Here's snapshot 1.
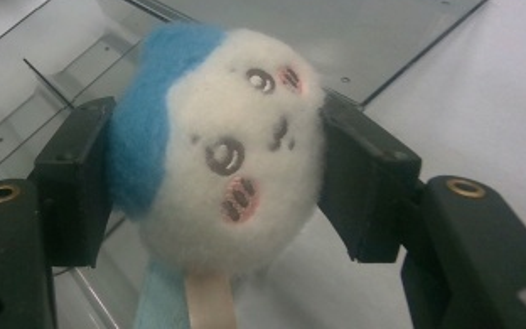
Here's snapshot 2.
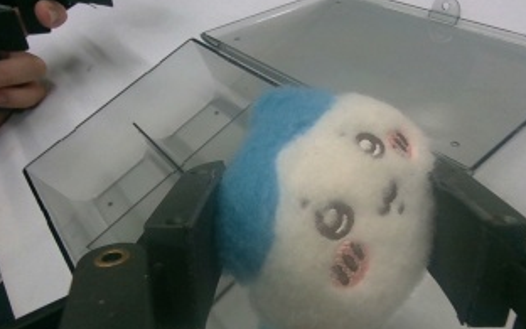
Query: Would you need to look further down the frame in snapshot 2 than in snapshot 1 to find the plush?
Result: yes
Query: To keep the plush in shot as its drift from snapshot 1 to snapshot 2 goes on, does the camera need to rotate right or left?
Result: right
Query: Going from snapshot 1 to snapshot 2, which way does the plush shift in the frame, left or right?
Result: right
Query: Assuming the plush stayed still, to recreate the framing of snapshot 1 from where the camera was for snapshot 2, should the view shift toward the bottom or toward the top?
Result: toward the bottom
